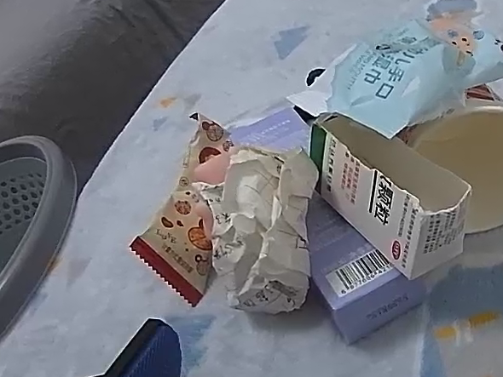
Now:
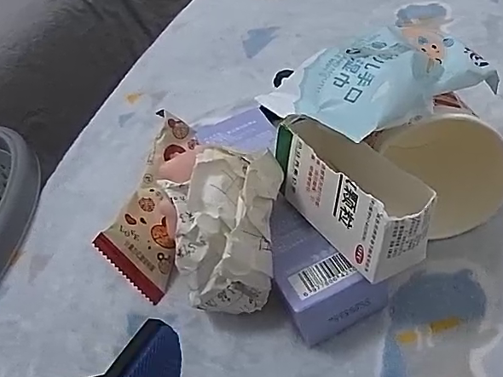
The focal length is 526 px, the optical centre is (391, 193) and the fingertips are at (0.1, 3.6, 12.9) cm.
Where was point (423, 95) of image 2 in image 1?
[454, 88]
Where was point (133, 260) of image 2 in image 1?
[171, 263]
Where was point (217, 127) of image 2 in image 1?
[251, 128]
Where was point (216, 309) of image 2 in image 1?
[254, 308]
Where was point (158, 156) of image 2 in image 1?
[193, 158]
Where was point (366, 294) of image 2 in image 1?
[403, 289]
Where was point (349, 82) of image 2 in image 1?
[380, 78]
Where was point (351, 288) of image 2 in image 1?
[388, 284]
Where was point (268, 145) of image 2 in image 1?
[301, 144]
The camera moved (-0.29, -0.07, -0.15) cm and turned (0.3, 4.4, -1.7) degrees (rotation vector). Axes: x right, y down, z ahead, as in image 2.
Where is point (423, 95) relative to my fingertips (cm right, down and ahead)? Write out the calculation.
Same point in image 1: (454, 88)
Lens distortion: small
With the camera's turn undone = (454, 88) rotated by (-0.3, -4.4, 1.7) degrees = (416, 93)
Disparity in x = 416 - 423 = -7 px, too small to triangulate
Depth by eye ≈ 21.3 cm
Right of the camera = (x - centre x) × depth / focal length = (423 - 391) × 21.3 / 526 = 1.3 cm
Down from the camera = (y - centre y) × depth / focal length = (95 - 193) × 21.3 / 526 = -4.0 cm
From the fingertips = (right, down, depth) - fingertips = (1.3, -4.0, 21.3) - (0.1, 3.6, 12.9) = (1.2, -7.6, 8.4) cm
If I closed now, would that point be between the fingertips? no
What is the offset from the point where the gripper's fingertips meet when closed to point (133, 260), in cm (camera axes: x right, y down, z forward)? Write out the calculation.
Same point in image 1: (171, 263)
Lens distortion: too large to triangulate
Depth by eye ≈ 24.7 cm
Right of the camera ≈ -13.3 cm
Down from the camera ≈ 3.5 cm
From the fingertips = (right, down, depth) - fingertips = (-13.3, 3.5, 24.7) - (0.1, 3.6, 12.9) = (-13.4, -0.1, 11.8) cm
If I closed now, would that point be between the fingertips? no
